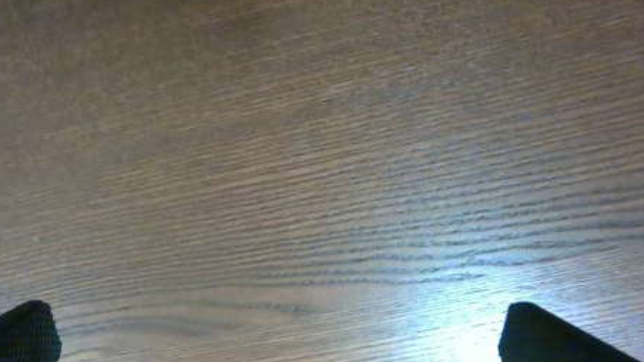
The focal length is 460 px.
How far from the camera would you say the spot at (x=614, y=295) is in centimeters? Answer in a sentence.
The distance between the lens and the spot at (x=614, y=295) is 21.9 cm.
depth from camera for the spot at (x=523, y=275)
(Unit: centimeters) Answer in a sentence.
Seen from the camera, the spot at (x=523, y=275) lies at a depth of 21.6 cm.
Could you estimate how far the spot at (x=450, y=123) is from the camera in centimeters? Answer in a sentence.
In camera coordinates, the spot at (x=450, y=123) has a depth of 19.9 cm.
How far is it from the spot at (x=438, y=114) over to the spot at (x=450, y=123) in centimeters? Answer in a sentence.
The actual distance between the spot at (x=438, y=114) and the spot at (x=450, y=123) is close to 0.7 cm.
